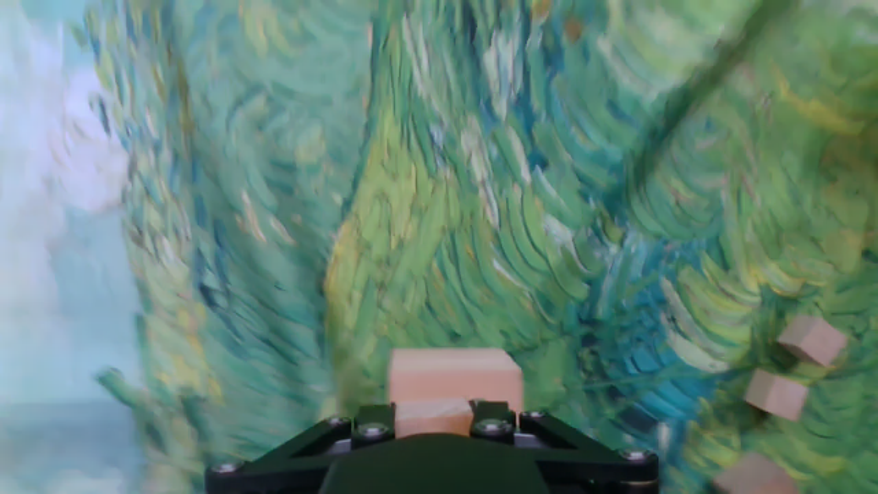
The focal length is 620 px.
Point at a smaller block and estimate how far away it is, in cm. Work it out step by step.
Position in the image: (775, 393)
Edge pixels: (769, 411), (783, 377)
Span in pixels = √((783 - 769)² + (411 - 377)²) = 37 px
Real span ≈ 2.0 cm
Depth = focal length · real span / span in pixels = 620 · 2.0 / 37 = 33.5 cm
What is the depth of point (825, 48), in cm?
35.2
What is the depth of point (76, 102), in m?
0.324
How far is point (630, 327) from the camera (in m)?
0.346
